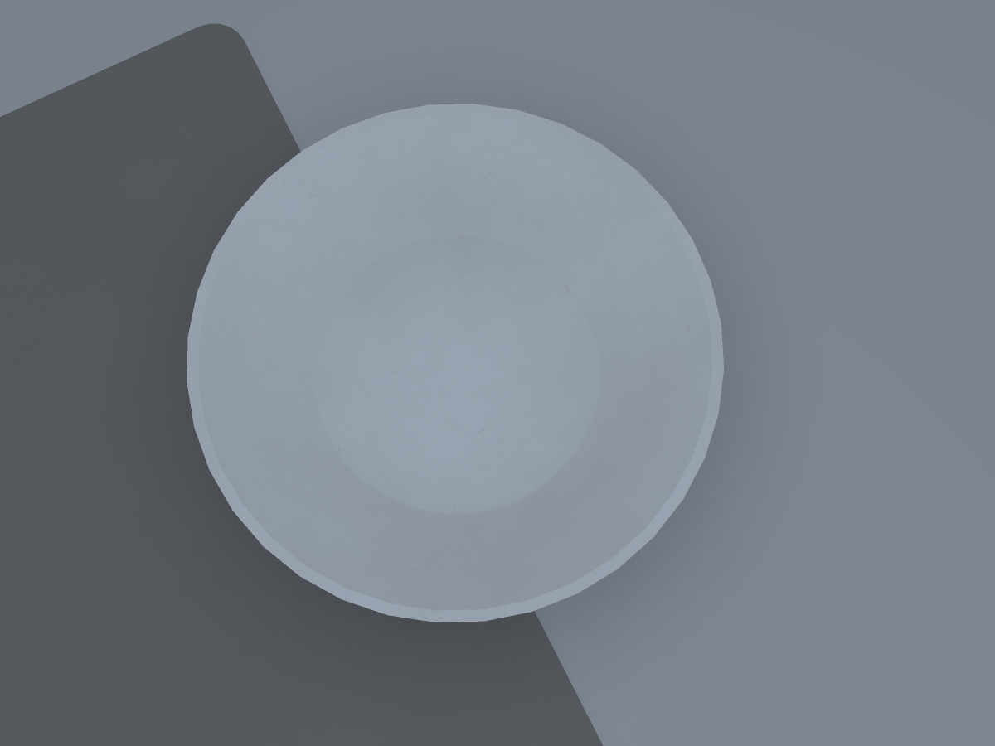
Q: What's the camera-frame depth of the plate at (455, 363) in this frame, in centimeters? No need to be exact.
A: 46 centimetres.
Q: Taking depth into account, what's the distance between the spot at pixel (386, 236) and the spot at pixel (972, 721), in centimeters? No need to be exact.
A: 20 centimetres.
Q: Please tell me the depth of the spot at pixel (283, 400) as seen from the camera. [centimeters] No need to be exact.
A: 46 centimetres.
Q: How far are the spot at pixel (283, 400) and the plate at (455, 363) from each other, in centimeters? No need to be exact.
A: 5 centimetres.
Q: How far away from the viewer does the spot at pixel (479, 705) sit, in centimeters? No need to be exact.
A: 44 centimetres.
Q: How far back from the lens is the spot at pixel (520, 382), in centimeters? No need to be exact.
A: 46 centimetres.
